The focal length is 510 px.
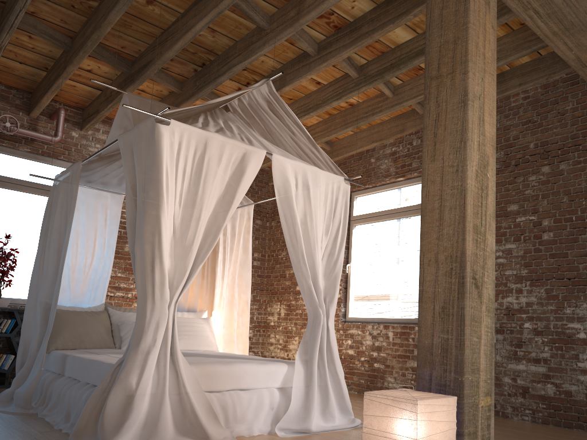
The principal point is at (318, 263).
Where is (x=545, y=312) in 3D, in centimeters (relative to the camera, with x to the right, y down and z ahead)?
(214, 46, 477)

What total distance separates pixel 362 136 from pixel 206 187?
3.83m

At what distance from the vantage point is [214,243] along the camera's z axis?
3451 millimetres

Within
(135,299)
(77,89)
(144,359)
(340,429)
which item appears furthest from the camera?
(135,299)

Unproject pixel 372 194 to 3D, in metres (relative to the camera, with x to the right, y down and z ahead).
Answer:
(0.72, -0.92, 6.74)

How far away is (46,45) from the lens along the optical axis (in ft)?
16.4

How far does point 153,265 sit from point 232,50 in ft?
9.01

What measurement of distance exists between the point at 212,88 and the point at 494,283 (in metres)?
3.82

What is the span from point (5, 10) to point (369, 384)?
5.31m

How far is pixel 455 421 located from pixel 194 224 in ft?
6.73

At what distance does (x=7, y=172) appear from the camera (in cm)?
582

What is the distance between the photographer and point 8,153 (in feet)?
19.1

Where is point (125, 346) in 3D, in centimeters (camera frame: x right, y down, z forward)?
(-181, 78, 476)

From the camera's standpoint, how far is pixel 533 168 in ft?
16.5

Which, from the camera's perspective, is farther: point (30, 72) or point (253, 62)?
point (30, 72)

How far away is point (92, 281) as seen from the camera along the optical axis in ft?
16.5

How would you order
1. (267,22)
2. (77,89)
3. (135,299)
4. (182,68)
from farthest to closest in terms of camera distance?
1. (135,299)
2. (77,89)
3. (182,68)
4. (267,22)

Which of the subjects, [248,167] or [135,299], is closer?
[248,167]

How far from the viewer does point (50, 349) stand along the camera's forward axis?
4436mm

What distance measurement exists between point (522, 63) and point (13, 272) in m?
6.03

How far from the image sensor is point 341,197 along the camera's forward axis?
14.3 feet

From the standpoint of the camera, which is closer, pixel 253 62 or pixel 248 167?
pixel 248 167

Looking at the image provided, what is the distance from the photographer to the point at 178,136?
11.0ft
